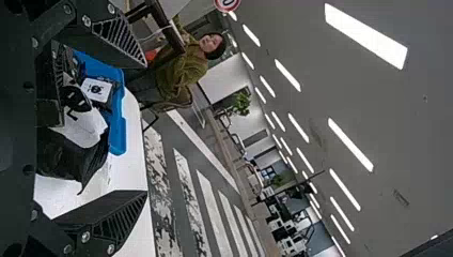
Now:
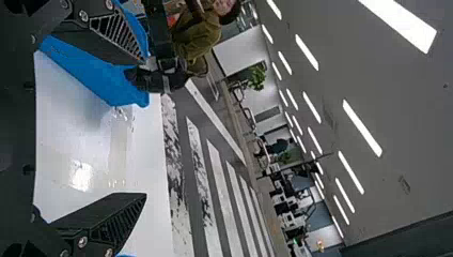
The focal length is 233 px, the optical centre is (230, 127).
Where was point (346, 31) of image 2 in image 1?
[323, 53]
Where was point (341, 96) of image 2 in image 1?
[326, 115]
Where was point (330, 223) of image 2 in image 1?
[331, 244]
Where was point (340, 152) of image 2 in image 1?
[331, 170]
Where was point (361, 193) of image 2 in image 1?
[358, 210]
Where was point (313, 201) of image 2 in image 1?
[311, 223]
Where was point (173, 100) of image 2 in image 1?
[159, 132]
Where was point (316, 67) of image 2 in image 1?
[299, 89]
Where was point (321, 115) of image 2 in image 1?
[308, 134]
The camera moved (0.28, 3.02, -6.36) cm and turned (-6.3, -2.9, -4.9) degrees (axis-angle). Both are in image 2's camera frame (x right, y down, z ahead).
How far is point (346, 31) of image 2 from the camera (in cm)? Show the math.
Match in image 1: (323, 53)
Lens distortion: small
Without the rotation = (323, 53) rotated by (6.3, 2.9, 4.9) degrees = (349, 31)
Disparity in x = 349 − 346 = 3 px, too small to triangulate
Estimated depth ≈ 360.5 cm
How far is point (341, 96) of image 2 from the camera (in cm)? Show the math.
Match in image 1: (326, 115)
Lens distortion: small
Without the rotation = (326, 115) rotated by (6.3, 2.9, 4.9) degrees = (343, 98)
Disparity in x = 343 − 341 = 2 px, too small to triangulate
Estimated depth ≈ 483.7 cm
